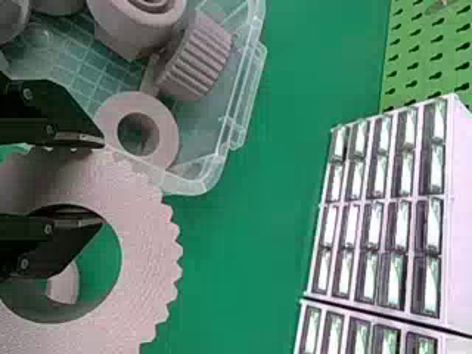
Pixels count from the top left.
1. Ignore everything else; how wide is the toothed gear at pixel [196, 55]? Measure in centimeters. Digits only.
9.8
